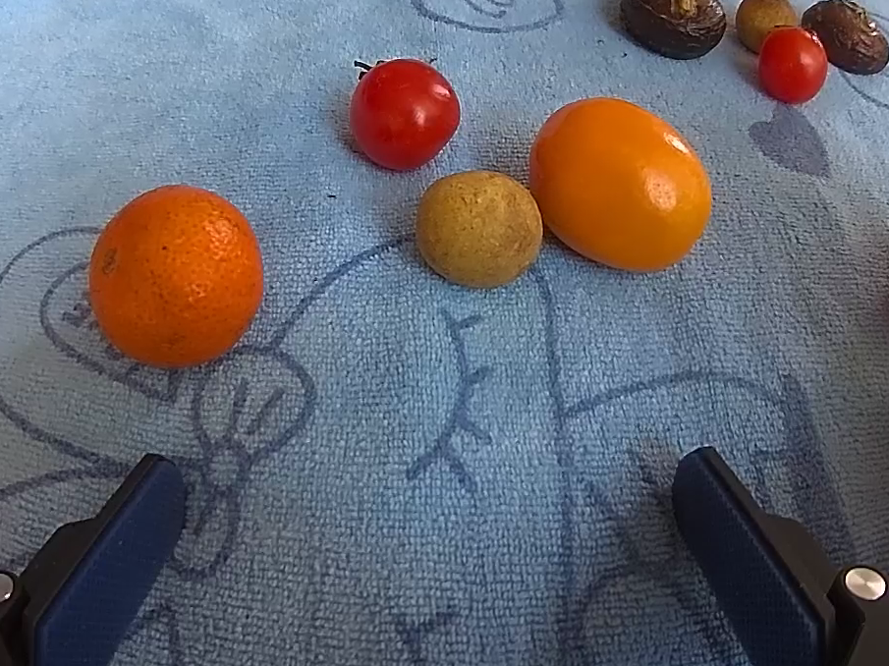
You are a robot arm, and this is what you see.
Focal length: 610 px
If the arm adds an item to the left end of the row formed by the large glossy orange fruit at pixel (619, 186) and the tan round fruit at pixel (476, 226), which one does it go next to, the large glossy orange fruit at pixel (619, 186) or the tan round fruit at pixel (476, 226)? the tan round fruit
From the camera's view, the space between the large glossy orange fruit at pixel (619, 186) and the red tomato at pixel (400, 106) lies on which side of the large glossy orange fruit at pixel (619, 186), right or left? left
